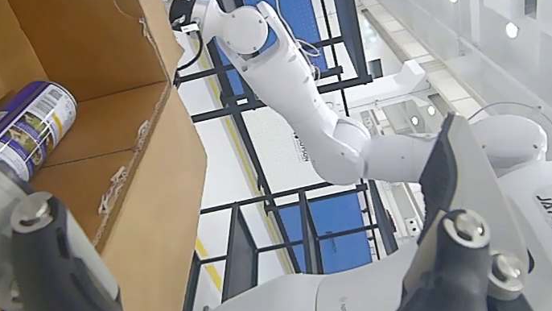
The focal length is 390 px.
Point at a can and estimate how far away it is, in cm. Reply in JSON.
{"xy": [25, 128], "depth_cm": 35.0}
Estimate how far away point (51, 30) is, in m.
0.462
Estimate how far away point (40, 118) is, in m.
0.371
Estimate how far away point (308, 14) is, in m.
3.201
